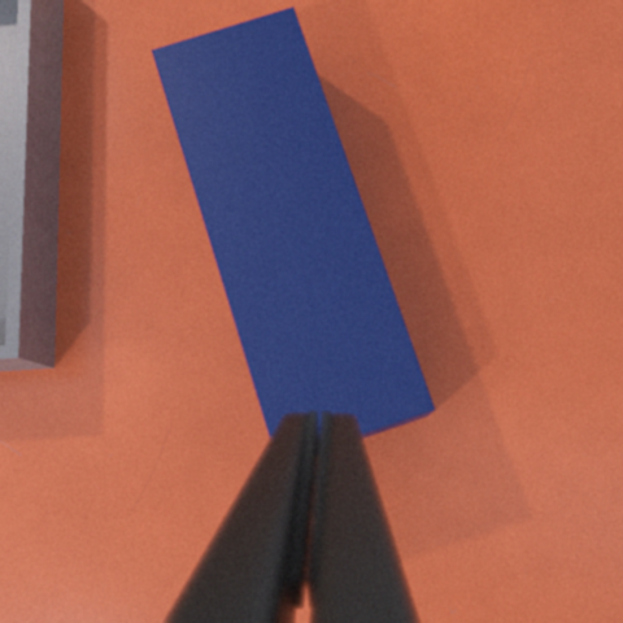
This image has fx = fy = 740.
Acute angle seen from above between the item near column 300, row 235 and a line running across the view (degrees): 72
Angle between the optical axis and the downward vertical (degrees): 12
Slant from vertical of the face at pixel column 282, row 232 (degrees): 90
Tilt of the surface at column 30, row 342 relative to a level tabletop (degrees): 90
